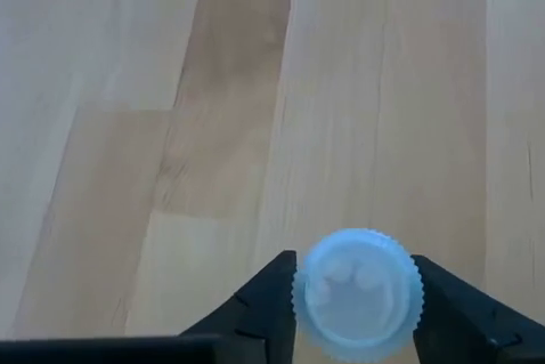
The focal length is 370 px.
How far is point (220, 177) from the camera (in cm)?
16.2
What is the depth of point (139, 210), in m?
0.160
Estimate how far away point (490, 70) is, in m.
0.165
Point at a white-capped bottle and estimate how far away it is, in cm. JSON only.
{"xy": [356, 295], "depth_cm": 9.0}
